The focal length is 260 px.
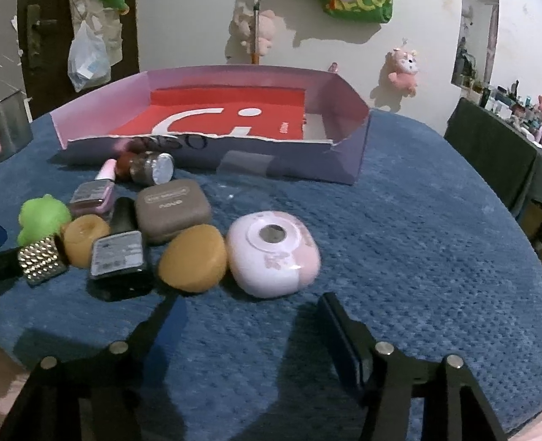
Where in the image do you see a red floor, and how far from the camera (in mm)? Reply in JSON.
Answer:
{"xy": [222, 106], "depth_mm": 366}

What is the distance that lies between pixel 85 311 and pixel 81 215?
0.08m

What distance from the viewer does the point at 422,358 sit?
102 mm

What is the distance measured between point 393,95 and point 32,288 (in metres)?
1.52

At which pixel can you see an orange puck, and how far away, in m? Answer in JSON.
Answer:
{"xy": [193, 257], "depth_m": 0.118}

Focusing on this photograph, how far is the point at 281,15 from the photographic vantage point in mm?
968

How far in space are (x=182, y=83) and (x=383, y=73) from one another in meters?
1.17

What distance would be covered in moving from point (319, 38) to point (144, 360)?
1.38 meters

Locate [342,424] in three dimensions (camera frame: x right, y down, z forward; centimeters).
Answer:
(3.2, 8.4, 8.0)

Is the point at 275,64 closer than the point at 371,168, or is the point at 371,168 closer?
the point at 371,168

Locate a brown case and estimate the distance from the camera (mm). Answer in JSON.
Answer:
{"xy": [172, 210], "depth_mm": 151}

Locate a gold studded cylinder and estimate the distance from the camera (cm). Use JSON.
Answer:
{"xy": [41, 261], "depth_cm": 11.0}

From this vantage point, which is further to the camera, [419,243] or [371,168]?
[371,168]

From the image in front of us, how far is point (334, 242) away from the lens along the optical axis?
0.533ft

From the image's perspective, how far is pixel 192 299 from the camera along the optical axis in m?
0.12

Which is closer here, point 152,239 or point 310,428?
point 310,428

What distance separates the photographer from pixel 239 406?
8.6cm

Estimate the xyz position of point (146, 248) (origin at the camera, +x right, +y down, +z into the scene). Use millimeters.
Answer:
(-67, 15, 127)

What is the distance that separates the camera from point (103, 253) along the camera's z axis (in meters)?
0.12

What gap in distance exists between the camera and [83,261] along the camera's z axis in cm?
12.7

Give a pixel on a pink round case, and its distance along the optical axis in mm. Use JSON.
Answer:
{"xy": [273, 253], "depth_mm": 122}

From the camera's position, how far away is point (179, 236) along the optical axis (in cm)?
13.0
